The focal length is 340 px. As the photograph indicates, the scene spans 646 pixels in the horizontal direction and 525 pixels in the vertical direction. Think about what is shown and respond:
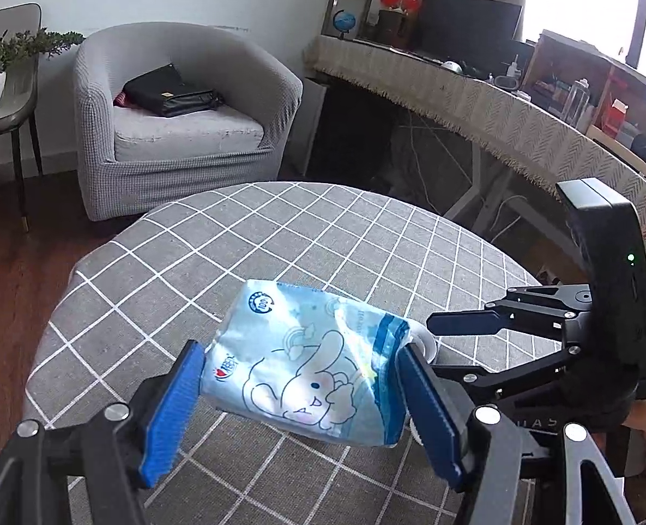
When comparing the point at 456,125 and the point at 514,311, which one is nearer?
the point at 514,311

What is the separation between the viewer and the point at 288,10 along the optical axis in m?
1.244

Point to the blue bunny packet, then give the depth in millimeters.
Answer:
[312,365], 114 millimeters

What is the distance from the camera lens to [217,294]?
0.716 ft

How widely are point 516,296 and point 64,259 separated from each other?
1.121 meters

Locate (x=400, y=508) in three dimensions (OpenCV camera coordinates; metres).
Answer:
(0.042, 0.125, 0.134)

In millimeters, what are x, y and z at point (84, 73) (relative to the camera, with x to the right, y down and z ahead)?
(-591, -479, 583)

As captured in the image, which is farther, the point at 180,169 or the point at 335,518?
the point at 180,169

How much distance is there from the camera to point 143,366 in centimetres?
16.0

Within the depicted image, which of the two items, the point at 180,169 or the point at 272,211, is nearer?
the point at 272,211

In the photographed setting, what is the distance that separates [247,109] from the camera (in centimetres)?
104.7

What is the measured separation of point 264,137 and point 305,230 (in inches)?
33.28

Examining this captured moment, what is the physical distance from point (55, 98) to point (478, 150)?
65.70 inches

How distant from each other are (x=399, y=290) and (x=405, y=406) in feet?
0.570

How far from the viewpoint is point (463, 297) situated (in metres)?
0.288

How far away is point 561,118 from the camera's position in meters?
0.746

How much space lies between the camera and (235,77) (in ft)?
3.441

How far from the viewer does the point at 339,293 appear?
25.1 cm
